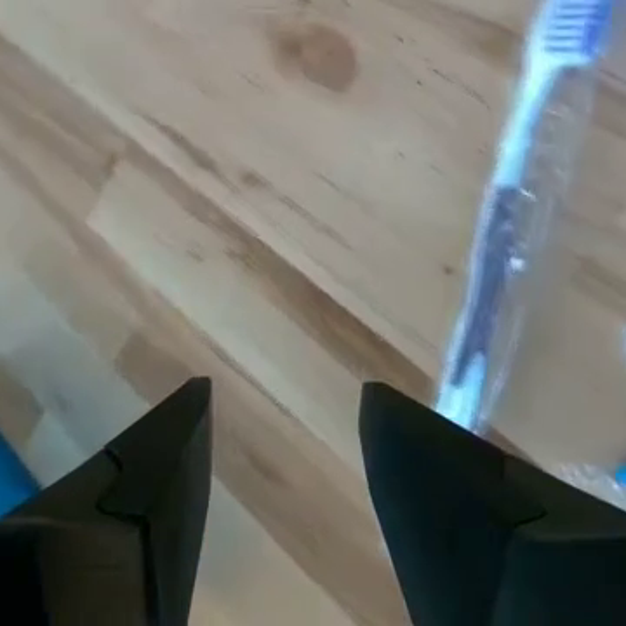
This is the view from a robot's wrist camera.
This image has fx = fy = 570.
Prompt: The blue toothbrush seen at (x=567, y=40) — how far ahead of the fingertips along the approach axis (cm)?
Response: 7.3 cm.

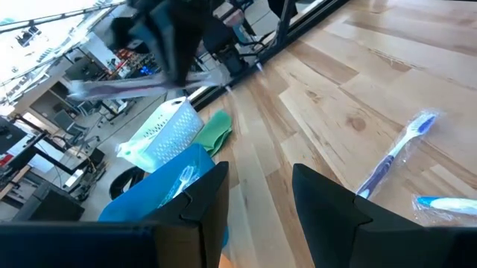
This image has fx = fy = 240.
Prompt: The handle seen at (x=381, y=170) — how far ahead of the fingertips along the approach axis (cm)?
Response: 13.6 cm.

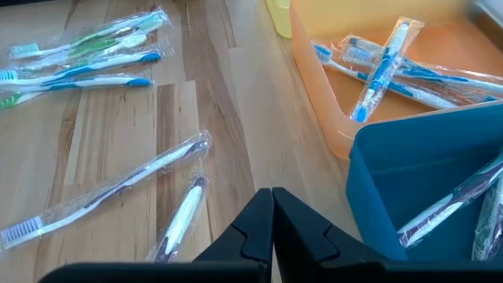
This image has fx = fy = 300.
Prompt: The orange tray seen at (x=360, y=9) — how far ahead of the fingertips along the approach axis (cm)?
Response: 28.1 cm.

